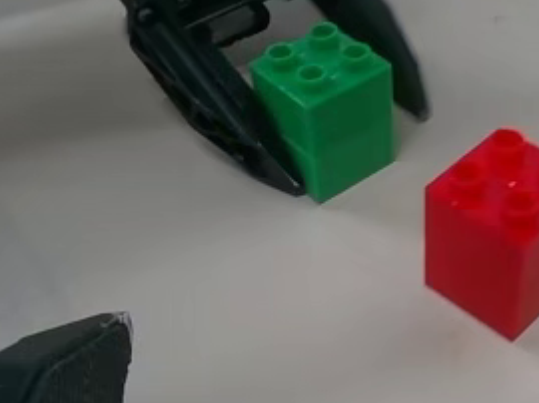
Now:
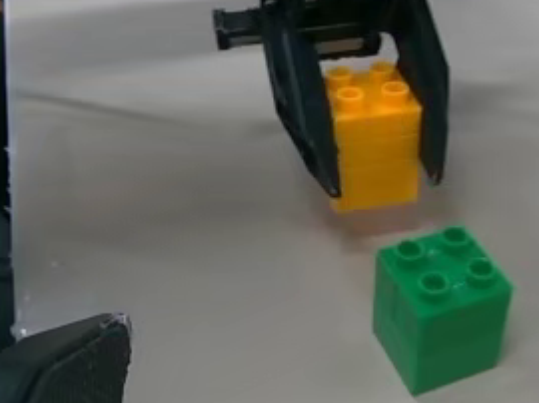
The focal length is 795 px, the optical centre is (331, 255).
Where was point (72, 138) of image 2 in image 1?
out of view
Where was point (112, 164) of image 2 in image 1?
out of view
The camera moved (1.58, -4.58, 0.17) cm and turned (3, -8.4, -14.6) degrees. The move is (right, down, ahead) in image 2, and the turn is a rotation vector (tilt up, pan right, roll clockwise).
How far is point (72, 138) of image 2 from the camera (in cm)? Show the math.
In image 1: out of view, so can't triangulate
Estimated depth ≈ 33.3 cm
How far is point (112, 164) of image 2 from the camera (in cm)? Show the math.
In image 1: out of view, so can't triangulate
Estimated depth ≈ 32.0 cm
